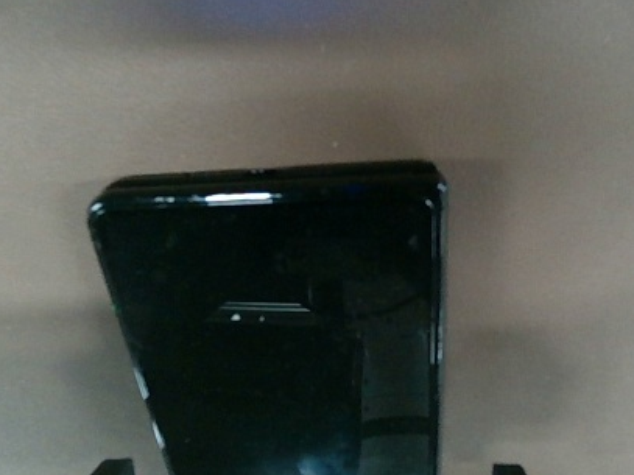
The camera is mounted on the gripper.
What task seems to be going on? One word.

Grasping

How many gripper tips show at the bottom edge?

Two gripper tips

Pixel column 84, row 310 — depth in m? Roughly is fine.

About 0.14 m from the camera.

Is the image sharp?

No, it looks soft and grainy, with blur in places.

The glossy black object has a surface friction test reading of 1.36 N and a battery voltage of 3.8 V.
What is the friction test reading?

1.36 N

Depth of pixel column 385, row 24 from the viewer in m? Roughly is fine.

It's 0.11 m away.

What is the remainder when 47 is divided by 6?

The remainder is 5.

